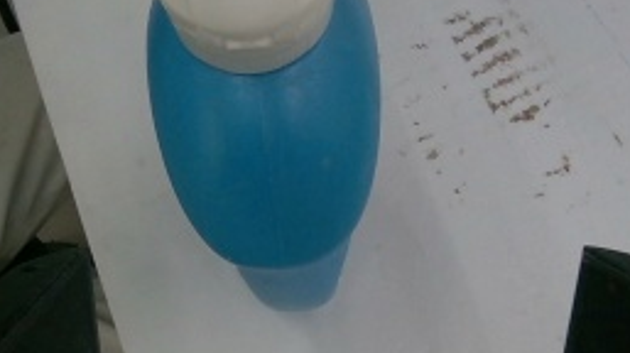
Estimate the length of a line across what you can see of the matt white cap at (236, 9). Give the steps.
Real size ~ 2.9 cm
Edges: (167, 9), (329, 9)
Size in pixels = 329 - 167 = 162 px
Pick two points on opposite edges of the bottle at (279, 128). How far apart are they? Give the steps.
Real size ~ 4.9 cm
Edges: (155, 128), (378, 128)
Size in pixels = 378 - 155 = 223 px
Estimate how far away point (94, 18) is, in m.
0.31
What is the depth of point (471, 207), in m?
0.27
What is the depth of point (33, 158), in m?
0.47
